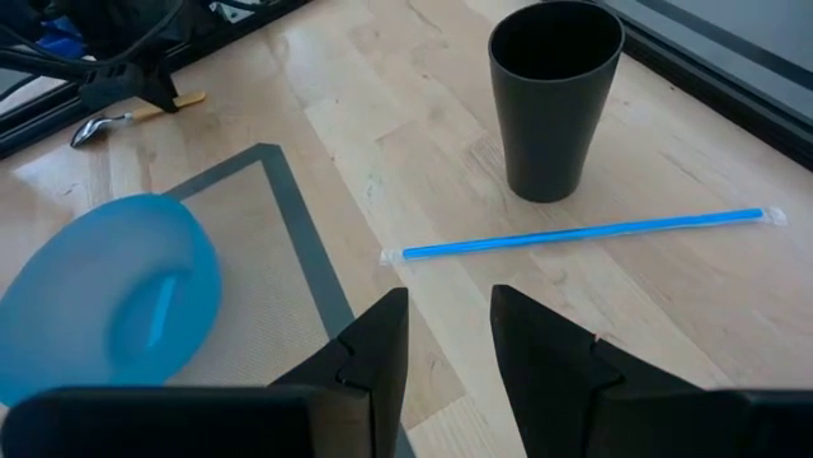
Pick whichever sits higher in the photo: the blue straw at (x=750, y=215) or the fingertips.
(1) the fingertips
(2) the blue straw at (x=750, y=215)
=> (2)
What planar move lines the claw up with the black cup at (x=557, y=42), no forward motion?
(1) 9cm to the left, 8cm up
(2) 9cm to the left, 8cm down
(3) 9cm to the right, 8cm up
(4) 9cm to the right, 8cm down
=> (3)
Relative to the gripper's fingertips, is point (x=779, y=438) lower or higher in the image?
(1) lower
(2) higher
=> (1)
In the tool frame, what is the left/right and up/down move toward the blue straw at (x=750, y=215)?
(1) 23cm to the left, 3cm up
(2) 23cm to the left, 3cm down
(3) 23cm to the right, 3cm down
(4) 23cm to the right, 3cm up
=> (3)
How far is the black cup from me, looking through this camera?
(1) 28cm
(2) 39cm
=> (1)
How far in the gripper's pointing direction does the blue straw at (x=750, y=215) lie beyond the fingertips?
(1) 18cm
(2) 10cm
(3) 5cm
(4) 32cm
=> (1)
